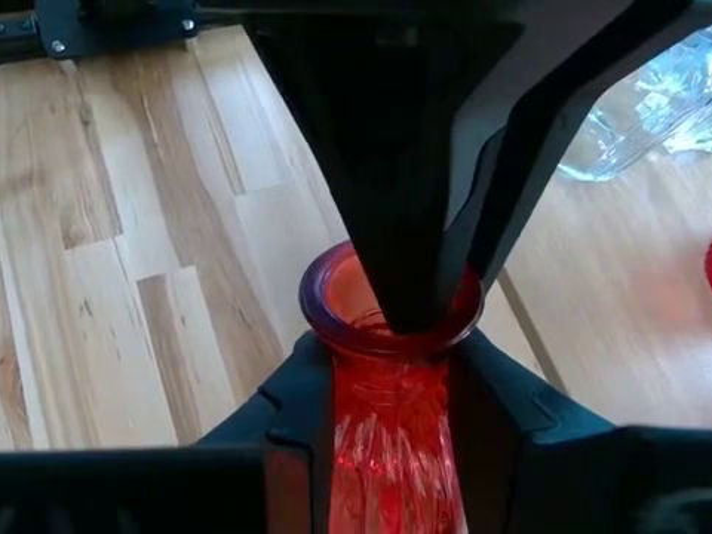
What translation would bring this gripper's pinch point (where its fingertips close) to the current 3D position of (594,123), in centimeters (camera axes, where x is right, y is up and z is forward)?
(11.1, 8.9, 13.1)

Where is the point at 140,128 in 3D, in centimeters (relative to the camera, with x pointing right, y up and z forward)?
(-18.2, 11.7, 39.6)

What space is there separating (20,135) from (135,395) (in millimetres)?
232

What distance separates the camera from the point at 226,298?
36.4cm

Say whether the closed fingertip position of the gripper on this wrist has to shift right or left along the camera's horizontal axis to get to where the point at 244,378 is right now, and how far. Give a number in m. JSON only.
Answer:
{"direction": "left", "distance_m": 0.089}

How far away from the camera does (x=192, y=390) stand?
1.111ft

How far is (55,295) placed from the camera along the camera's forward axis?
342 millimetres

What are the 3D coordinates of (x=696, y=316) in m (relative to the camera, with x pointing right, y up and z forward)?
(0.181, -0.026, 0.259)

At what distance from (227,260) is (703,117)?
32.2cm

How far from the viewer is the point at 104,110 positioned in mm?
395

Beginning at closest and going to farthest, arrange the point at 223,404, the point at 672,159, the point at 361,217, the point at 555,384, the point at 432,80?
the point at 432,80 < the point at 361,217 < the point at 555,384 < the point at 672,159 < the point at 223,404

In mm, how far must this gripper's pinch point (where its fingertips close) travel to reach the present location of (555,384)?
164

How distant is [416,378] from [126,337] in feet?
1.013

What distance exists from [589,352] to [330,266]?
192mm

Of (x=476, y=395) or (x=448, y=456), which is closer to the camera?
(x=476, y=395)

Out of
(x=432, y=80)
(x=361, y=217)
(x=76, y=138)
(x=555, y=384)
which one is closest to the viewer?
(x=432, y=80)

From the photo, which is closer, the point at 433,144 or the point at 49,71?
the point at 433,144

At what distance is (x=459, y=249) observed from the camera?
3.58 inches

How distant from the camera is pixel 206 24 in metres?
0.432

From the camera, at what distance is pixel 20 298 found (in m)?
0.336

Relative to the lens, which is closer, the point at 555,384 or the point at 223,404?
the point at 555,384

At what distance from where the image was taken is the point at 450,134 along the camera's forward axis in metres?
0.070

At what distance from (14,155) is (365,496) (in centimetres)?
40.6

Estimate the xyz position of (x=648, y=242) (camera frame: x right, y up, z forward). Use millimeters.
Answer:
(162, 14, 269)

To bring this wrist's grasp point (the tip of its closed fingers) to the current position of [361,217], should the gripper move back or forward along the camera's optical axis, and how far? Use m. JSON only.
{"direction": "back", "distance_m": 0.020}

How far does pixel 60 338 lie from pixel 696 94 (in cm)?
39.9

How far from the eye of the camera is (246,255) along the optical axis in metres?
0.378
